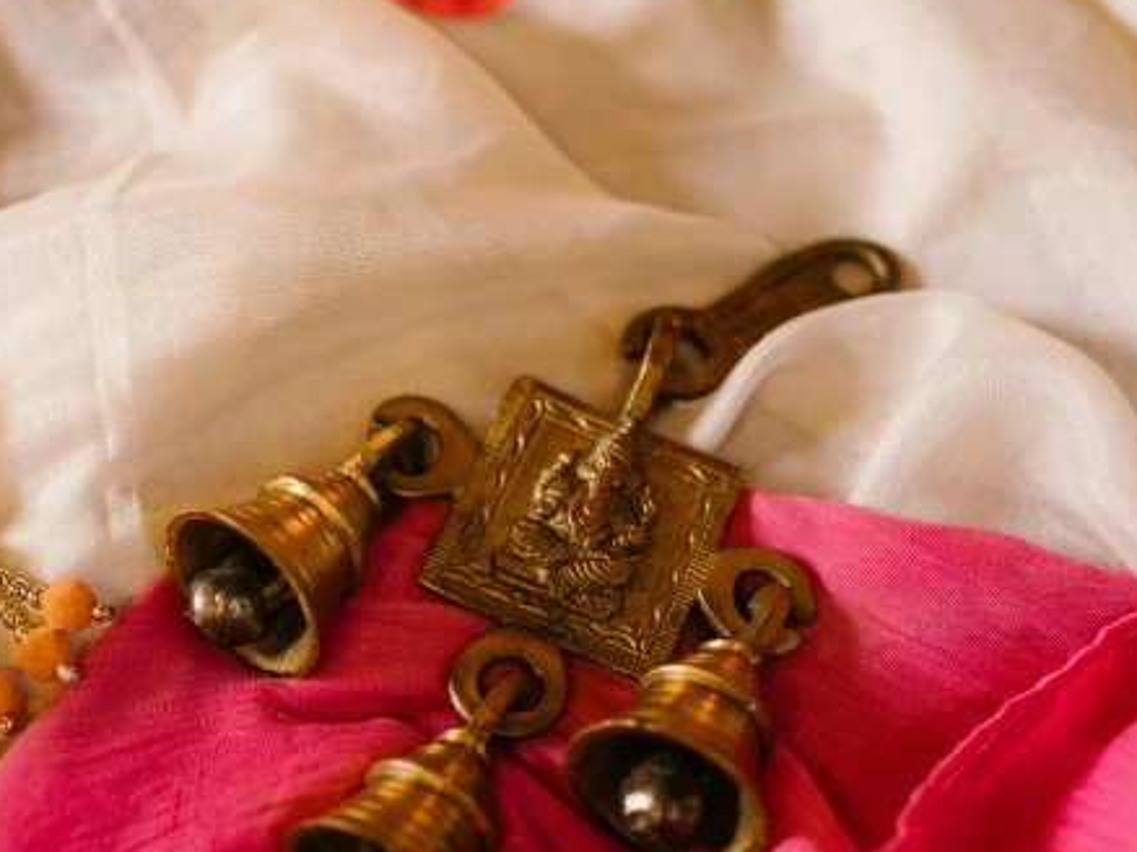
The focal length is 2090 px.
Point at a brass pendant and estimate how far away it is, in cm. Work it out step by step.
Position in the image: (621, 484)
Edges: (497, 619), (839, 240)
Size in the image = √((839 - 497)² + (619 - 240)²) = 510 px
True size ≈ 11.3 cm
Depth = focal length × true size / size in the image = 2090 × 11.3 / 510 = 46.3 cm
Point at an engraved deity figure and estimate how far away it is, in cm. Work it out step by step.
Position in the image: (585, 526)
Edges: (549, 596), (637, 427)
Size in the image = √((637 - 549)² + (596 - 427)²) = 191 px
True size ≈ 4.2 cm
Depth = focal length × true size / size in the image = 2090 × 4.2 / 191 = 46.0 cm
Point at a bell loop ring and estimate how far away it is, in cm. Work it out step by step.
Position in the image: (497, 681)
Edges: (447, 689), (564, 676)
Size in the image = √((564 - 447)² + (689 - 676)²) = 118 px
True size ≈ 2.5 cm
Depth = focal length × true size / size in the image = 2090 × 2.5 / 118 = 44.3 cm
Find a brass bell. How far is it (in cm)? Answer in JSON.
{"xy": [427, 814], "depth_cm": 40.1}
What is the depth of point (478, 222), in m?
0.492
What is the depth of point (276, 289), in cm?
47.6
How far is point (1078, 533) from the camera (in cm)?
46.5
